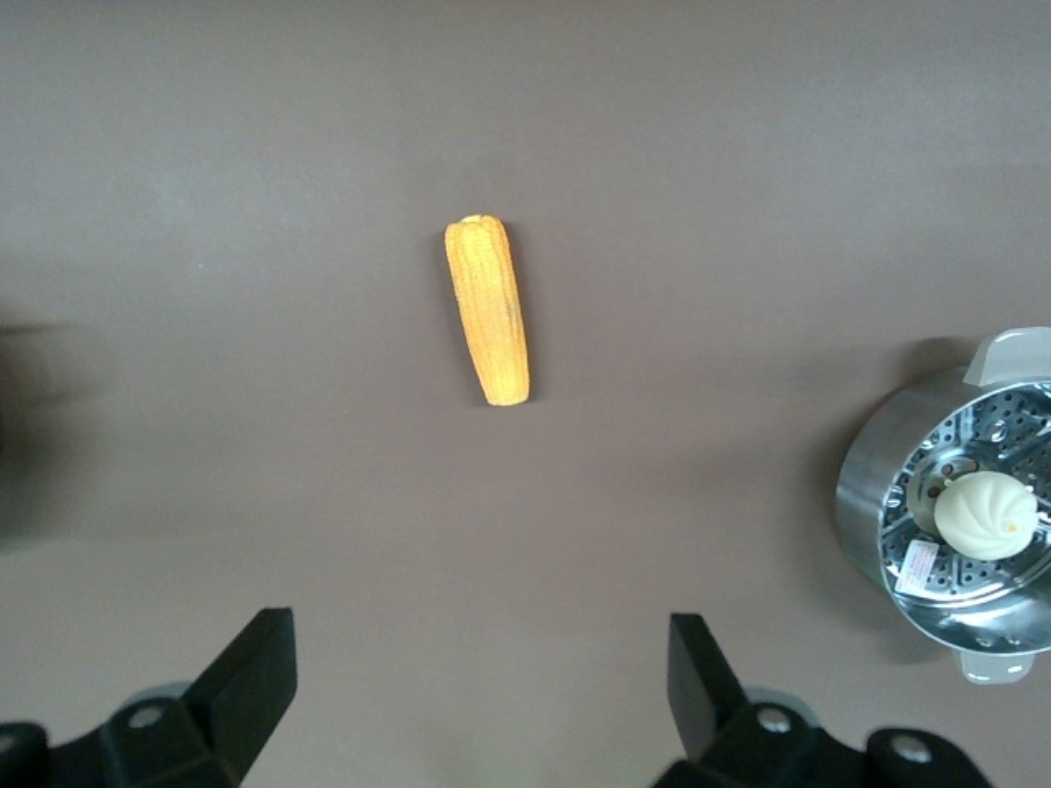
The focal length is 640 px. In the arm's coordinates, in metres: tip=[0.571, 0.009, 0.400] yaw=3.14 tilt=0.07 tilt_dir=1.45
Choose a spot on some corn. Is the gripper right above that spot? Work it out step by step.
Corn: pixel (477, 242)
Where the gripper would land: (516, 385)
Offset right in the image ≈ -0.028 m
Offset up in the image ≈ 0.115 m
Image right, in the arm's axes = (cos(yaw), sin(yaw)) = (cos(3.14), sin(3.14)) = (-1.000, 0.002)
Image up, in the arm's axes = (-sin(yaw), cos(yaw)) = (-0.002, -1.000)
Move = offset right × image right + offset up × image up = -0.028 × (-1.000, 0.002) + 0.115 × (-0.002, -1.000) = (0.028, -0.115) m
Target = tip + move = (0.571, 0.009) + (0.028, -0.115) = (0.599, -0.106) m
Distance to move = √(0.028² + (-0.115)²) = 0.118 m
Lined up (within 0.02 m)? 0.118 ≥ 0.02, so no
